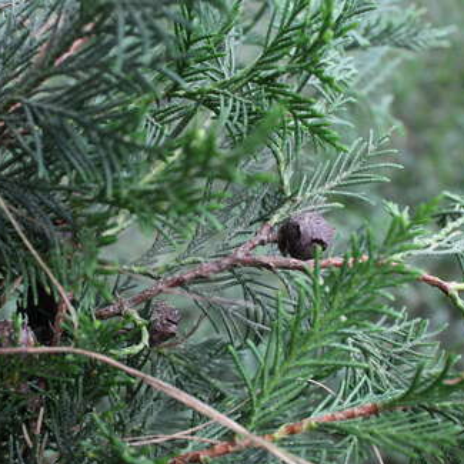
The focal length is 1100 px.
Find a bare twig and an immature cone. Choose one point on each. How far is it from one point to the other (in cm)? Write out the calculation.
Bare twig: pixel (244, 261), depth ~ 35.8 cm
Immature cone: pixel (304, 236), depth ~ 35.3 cm
Gap across the image ~ 2.1 cm
Depth gap = 35.8 - 35.3 = 0.5 cm
Straight-line distance = sqrt(gap across the image**2 + depth gap**2) = sqrt(2.1**2 + 0.5**2) = 2.2 cm
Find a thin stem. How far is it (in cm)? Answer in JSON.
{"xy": [276, 434], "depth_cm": 33.4}
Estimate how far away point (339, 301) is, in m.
0.328
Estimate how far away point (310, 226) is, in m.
0.354
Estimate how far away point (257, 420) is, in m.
0.333
